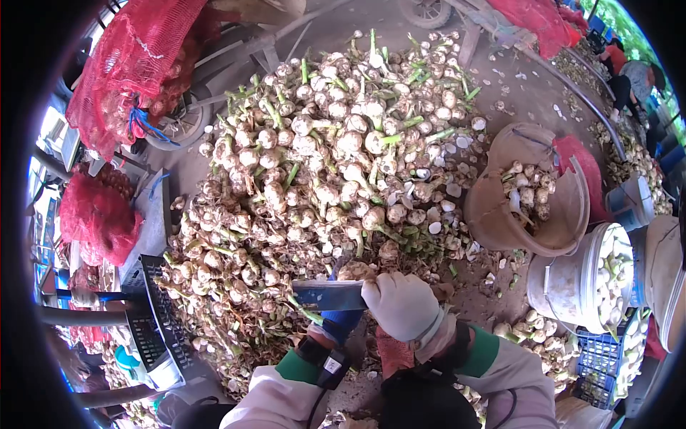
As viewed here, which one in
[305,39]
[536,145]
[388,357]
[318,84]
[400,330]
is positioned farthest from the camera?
[305,39]

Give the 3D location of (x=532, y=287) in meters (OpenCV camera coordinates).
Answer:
(0.515, 0.202, 0.500)

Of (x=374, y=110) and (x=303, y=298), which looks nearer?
(x=303, y=298)

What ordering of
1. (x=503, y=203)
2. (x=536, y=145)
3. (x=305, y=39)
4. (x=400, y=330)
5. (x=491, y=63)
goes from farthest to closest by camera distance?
(x=305, y=39) > (x=491, y=63) > (x=536, y=145) > (x=503, y=203) > (x=400, y=330)

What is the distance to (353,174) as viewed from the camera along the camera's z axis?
1.849 ft

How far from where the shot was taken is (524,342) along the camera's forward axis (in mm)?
482

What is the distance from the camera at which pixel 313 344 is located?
0.973 ft

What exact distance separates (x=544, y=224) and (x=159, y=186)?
1352mm

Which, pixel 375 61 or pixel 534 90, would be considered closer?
pixel 375 61

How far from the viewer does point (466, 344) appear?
25.5 cm

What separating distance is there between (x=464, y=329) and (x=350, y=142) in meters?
0.46

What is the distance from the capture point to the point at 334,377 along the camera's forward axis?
0.26 metres

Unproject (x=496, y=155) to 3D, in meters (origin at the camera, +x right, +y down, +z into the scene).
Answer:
(0.242, -0.118, 0.334)

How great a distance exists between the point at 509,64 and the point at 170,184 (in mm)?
1856

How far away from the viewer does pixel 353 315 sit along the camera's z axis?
1.072 ft

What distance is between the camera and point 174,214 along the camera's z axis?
645mm

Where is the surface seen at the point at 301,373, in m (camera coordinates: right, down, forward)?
(-0.094, 0.230, 0.264)

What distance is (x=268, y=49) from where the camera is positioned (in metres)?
0.49

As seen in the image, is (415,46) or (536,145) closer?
(536,145)

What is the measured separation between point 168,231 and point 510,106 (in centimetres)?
147.9

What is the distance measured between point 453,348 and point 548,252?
244 millimetres

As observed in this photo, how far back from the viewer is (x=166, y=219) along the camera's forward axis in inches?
23.04

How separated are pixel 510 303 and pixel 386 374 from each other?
1.377ft
